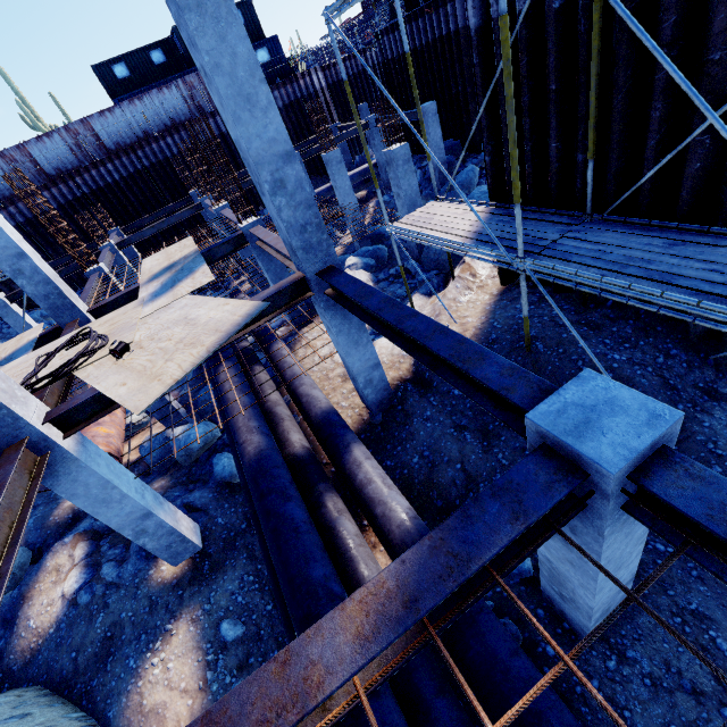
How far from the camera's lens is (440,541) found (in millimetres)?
2180

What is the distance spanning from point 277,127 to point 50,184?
1015 inches

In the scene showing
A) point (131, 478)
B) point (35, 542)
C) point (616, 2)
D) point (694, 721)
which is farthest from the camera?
point (35, 542)

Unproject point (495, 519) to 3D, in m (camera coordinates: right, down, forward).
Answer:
(0.79, 0.93, 2.17)

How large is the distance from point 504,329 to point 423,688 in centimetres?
589

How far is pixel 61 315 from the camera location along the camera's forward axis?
28.7 feet

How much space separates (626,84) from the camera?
4715 millimetres

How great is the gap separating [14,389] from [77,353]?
137 cm

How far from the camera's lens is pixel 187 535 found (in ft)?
23.4

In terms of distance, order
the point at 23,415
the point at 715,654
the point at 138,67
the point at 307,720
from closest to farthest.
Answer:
the point at 307,720 → the point at 715,654 → the point at 23,415 → the point at 138,67

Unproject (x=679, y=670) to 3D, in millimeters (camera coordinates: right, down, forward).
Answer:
(3240, 3147, 3723)

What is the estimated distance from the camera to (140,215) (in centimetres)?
2459

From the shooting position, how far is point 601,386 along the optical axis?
243 centimetres

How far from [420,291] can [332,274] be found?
239 inches

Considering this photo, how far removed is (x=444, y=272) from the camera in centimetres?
1185

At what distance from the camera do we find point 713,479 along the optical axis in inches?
76.7

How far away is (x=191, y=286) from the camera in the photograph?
299 inches

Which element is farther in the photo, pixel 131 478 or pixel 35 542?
pixel 35 542

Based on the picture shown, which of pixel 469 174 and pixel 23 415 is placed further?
pixel 469 174

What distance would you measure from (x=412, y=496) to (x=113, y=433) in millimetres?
10294

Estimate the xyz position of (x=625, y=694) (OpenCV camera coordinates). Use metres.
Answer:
(2.69, 3.40, 3.73)

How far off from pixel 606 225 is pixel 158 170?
2735cm

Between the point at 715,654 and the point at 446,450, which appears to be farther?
the point at 446,450
